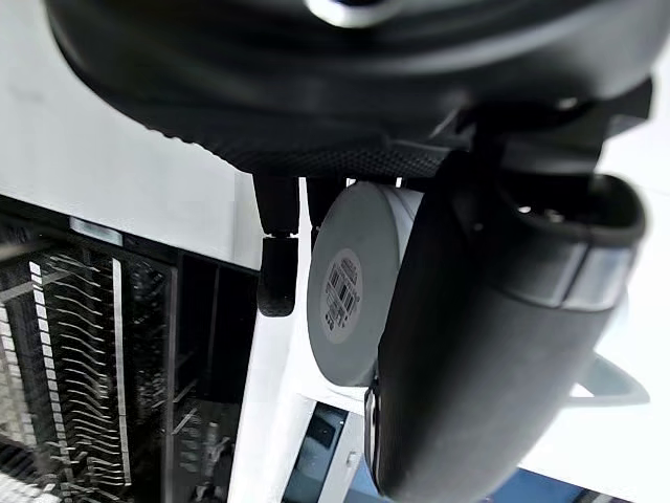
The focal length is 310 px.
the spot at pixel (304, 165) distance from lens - 92 mm.
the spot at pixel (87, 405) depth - 463 mm.
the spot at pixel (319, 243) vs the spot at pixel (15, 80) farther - The spot at pixel (15, 80).
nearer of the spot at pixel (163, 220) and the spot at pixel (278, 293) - The spot at pixel (278, 293).
